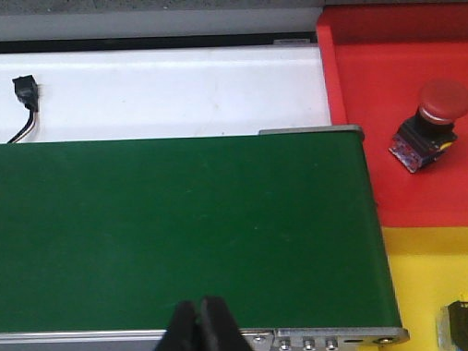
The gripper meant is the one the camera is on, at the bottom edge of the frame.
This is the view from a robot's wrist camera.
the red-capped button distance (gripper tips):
314 millimetres
